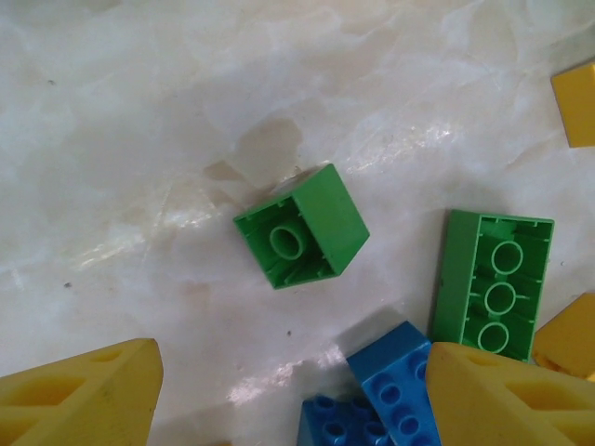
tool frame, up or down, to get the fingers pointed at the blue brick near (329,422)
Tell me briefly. It's down in the gripper's frame.
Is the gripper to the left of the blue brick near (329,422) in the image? yes
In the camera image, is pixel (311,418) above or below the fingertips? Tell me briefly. In the camera image, pixel (311,418) is below the fingertips.
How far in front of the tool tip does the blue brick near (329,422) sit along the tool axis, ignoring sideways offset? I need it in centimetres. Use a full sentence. For the fingertips to be even with the blue brick near (329,422), the arm must advance 2.1 centimetres.
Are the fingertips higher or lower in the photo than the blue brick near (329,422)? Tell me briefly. In the photo, the fingertips appear higher than the blue brick near (329,422).
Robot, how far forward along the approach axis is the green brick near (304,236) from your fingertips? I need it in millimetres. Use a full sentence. In the pointing direction, the distance still to close between the jaws and the green brick near (304,236) is 40 millimetres.
